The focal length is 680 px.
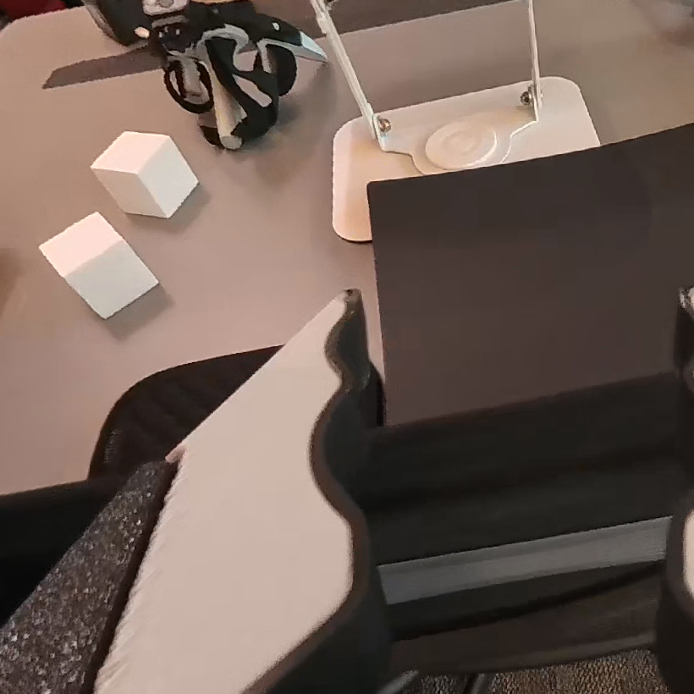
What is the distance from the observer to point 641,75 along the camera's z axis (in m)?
0.577

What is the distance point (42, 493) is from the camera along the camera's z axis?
248mm

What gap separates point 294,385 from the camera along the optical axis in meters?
0.109

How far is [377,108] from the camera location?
66.6 centimetres

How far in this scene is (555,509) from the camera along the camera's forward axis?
10.10 inches

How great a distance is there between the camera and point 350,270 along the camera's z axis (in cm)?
54.1

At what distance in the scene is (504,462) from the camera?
227 mm
